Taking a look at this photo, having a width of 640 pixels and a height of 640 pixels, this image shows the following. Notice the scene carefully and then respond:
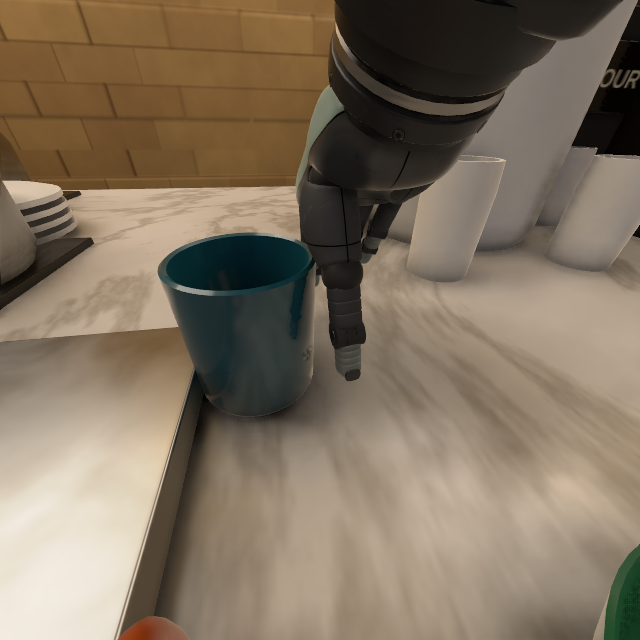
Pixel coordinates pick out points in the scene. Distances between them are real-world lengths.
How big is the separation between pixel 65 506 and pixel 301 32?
1695mm

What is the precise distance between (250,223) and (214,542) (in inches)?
19.91

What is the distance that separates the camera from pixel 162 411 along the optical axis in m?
0.155

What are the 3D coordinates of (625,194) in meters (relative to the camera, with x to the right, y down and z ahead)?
(0.354, -0.145, 0.318)

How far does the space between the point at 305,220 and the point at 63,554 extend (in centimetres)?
16.7

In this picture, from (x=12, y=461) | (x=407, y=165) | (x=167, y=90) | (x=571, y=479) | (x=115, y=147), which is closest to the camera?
(x=407, y=165)

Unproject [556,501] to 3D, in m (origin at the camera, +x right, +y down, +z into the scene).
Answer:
(0.123, 0.094, 0.142)

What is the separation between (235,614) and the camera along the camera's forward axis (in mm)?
108

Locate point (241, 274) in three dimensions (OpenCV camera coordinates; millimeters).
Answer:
(-58, -34, 203)

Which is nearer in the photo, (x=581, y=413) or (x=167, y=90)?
(x=581, y=413)

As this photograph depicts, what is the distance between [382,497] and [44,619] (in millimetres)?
134

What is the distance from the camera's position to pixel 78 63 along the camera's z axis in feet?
3.701

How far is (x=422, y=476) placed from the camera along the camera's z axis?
15.2 centimetres

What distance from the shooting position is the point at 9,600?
0.093m

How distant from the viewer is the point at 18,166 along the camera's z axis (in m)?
0.565

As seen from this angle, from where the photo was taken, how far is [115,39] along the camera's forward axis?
1107 millimetres

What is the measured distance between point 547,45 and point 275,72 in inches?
62.93

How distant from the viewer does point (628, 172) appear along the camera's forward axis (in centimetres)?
31.0

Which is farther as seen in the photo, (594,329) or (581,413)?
(594,329)

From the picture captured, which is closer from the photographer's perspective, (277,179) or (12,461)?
(12,461)

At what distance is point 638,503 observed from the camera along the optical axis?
0.142m

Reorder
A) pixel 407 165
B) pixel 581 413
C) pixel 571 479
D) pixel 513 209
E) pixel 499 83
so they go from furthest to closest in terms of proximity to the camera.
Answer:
pixel 513 209, pixel 581 413, pixel 571 479, pixel 407 165, pixel 499 83

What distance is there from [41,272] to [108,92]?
54.81 inches
